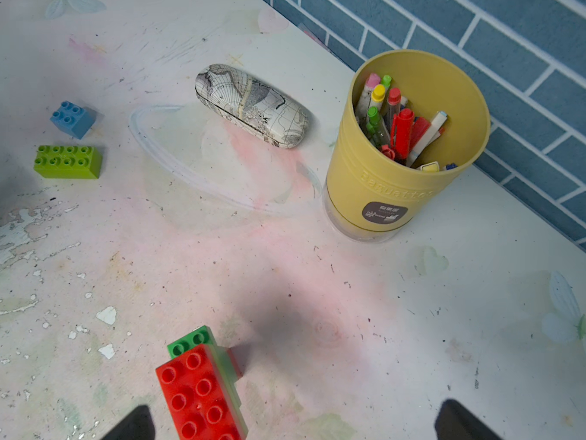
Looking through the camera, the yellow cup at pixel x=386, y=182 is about 243 mm away.
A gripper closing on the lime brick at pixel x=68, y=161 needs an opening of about 37 mm.
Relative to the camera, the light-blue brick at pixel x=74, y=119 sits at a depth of 378 mm.
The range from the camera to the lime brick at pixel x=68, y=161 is 357 mm.
